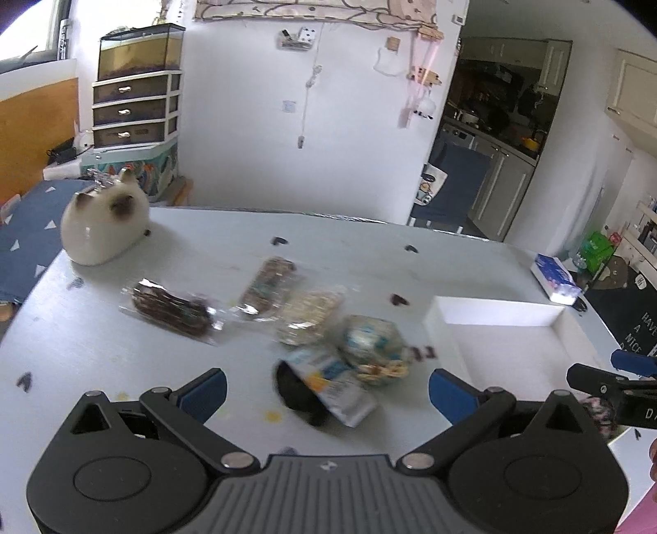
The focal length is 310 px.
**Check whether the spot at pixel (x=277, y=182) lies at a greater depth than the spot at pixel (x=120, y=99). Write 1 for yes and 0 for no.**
1

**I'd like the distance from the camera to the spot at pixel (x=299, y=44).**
895 millimetres

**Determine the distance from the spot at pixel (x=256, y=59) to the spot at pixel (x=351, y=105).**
456 millimetres

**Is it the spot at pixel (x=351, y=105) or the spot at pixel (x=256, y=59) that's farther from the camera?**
the spot at pixel (x=351, y=105)

